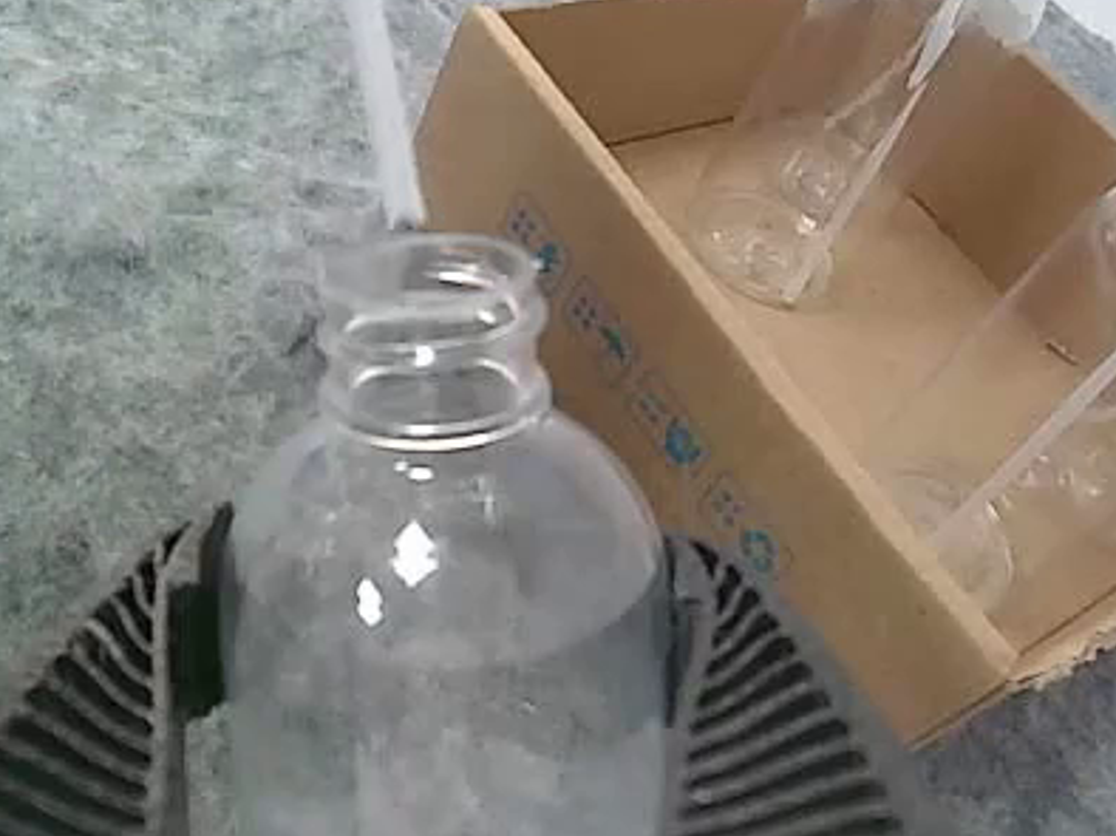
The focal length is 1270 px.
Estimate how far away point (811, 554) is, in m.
0.211
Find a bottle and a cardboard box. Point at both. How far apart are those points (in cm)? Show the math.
Bottle: at (446, 596), depth ≈ 11.0 cm
Cardboard box: at (604, 86), depth ≈ 31.8 cm
Difference across the image ≈ 8.5 cm
Depth difference = 31.8 − 11.0 = 20.8 cm
Distance = √(difference across the image² + depth difference²) = √(8.5² + 20.8²) = 22.5 cm
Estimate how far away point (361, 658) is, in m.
0.109
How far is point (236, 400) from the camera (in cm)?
22.2
